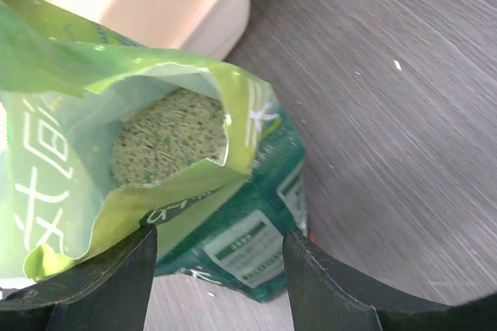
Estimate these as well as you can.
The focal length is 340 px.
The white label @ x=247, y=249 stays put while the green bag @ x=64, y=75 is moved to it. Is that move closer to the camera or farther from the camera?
Farther.
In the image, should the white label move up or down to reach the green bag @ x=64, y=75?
Up.
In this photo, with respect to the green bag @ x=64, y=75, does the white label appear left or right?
Right.
